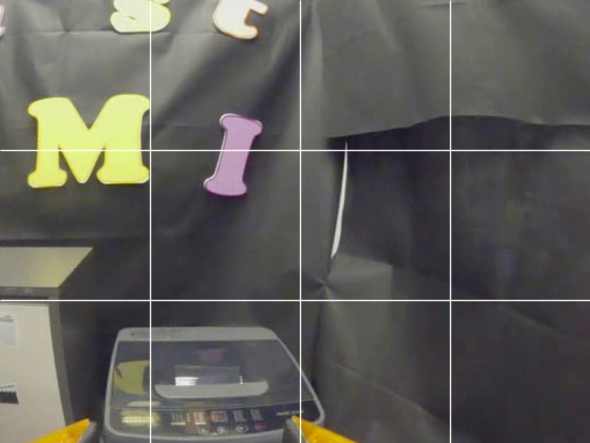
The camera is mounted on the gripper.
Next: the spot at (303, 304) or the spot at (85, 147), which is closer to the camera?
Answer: the spot at (85, 147)
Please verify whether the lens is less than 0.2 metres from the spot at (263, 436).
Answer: no
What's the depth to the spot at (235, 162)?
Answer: about 1.184 metres
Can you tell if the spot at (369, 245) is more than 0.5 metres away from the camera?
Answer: yes
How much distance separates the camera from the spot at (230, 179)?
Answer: about 1.183 metres
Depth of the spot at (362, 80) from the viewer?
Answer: about 1.066 metres
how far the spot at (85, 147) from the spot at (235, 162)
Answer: about 0.461 metres
